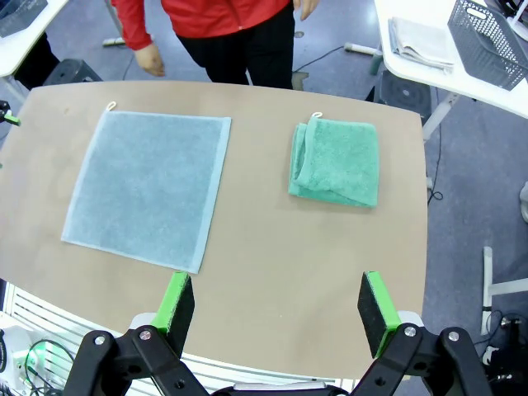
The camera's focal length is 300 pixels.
is the mint green towel at column 336, row 160 thinner than 140 millimetres across No.
what's the real distance the mint green towel at column 336, row 160 to the pale blue-grey towel at column 148, row 185 391 millimetres.
